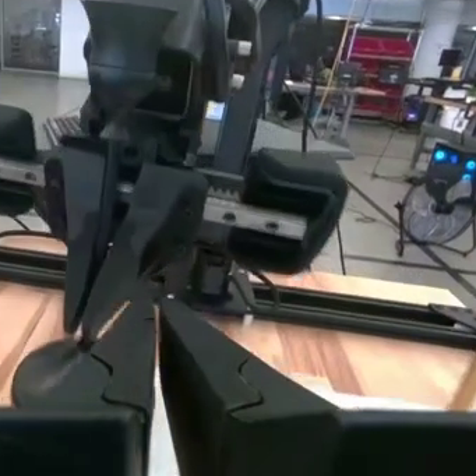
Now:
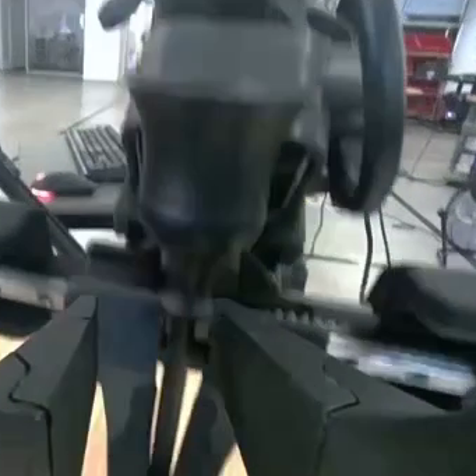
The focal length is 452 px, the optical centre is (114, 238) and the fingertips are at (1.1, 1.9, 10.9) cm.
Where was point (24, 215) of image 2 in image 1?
[19, 113]
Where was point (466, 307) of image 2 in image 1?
[293, 168]
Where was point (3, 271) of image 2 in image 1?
[2, 159]
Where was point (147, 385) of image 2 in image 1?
[95, 211]
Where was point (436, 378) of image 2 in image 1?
[283, 226]
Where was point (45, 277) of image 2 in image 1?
[31, 163]
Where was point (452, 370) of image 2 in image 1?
[292, 220]
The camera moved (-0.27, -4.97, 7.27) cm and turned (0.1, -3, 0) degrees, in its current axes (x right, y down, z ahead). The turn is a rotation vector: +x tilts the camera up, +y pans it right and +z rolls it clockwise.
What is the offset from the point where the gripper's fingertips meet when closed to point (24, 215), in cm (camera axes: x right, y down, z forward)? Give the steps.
In image 1: (19, 113)
Lens distortion: small
With the camera's turn undone = (19, 113) rotated by (-0.1, 3, 0) degrees = (44, 115)
Disparity in y = 115 - 215 = -100 px
Pixels from centre = 115 - 238 = -123 px
Depth = (focal length * move down - pixels from centre * move ahead) / disparity = (452 * (-4.97) - (-123) * 7.27) / (-100) = (-2246.44 - (-894.21)) / (-100) = -1352.23 / (-100) = 13.5 cm
Right of the camera = (x - centre x) * depth / focal length = (24 - 114) * 13.5 / 452 = -2.7 cm
Down from the camera = (y - centre y) * depth / focal length = (215 - 238) * 13.5 / 452 = -0.7 cm
From the fingertips = (right, down, depth) - fingertips = (-2.7, -0.7, 13.5) - (1.1, 1.9, 10.9) = (-3.8, -2.6, 2.6) cm
If I closed now, would that point be between the fingertips? no
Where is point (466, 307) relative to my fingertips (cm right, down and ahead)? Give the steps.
In image 1: (293, 168)
Lens distortion: small
With the camera's turn undone = (293, 168) rotated by (-0.1, 3, 0) degrees = (321, 167)
Disparity in x = 321 - 466 = -145 px
Pixels from centre = 321 - 114 = 207 px
Depth = (focal length * move right - pixels from centre * move ahead) / disparity = (452 * (-0.27) - 207 * 7.27) / (-145) = (-122.04 - 1504.89) / (-145) = -1626.93 / (-145) = 11.2 cm
Right of the camera = (x - centre x) * depth / focal length = (466 - 114) * 11.2 / 452 = 8.7 cm
Down from the camera = (y - centre y) * depth / focal length = (307 - 238) * 11.2 / 452 = 1.7 cm
From the fingertips = (right, down, depth) - fingertips = (8.7, 1.7, 11.2) - (1.1, 1.9, 10.9) = (7.6, -0.2, 0.3) cm
If I closed now, would that point be between the fingertips? no
